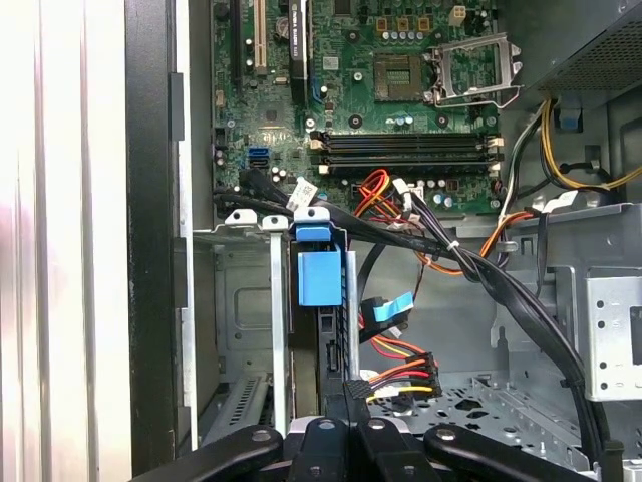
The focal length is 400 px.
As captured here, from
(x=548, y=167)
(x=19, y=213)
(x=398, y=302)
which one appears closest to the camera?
(x=398, y=302)

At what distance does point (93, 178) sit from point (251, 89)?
0.521 ft

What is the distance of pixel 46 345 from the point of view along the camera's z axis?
341 millimetres

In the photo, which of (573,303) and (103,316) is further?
(103,316)

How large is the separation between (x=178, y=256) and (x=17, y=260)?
10.13 inches

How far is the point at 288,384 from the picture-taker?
0.20 m

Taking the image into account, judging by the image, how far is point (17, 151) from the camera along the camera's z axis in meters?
0.34

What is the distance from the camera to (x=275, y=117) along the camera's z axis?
0.34 meters

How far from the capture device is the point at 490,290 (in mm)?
271

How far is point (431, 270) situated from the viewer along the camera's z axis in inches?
14.00

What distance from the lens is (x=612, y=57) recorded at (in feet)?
0.87

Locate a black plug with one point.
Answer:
(356, 389)

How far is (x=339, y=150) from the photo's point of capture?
12.92 inches

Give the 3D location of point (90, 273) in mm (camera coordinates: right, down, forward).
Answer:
(-199, 25, 345)

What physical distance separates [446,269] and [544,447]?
145 mm

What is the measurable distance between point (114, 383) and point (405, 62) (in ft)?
1.23

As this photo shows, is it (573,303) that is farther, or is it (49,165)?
(49,165)

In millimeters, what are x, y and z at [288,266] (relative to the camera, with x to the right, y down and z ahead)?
(-15, 11, 200)
